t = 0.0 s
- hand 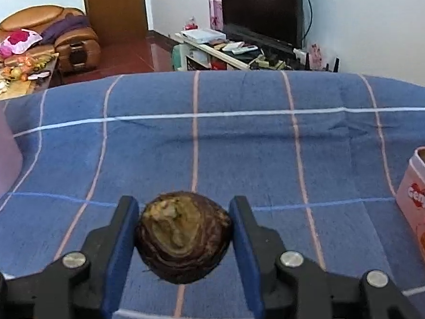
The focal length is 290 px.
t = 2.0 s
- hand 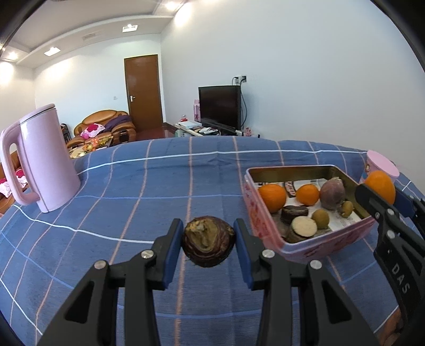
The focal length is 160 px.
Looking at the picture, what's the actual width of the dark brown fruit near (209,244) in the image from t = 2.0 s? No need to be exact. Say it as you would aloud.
three centimetres
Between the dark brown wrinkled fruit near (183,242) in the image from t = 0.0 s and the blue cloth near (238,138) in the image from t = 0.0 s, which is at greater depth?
the blue cloth
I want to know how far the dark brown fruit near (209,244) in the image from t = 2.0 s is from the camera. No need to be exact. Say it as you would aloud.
ten centimetres
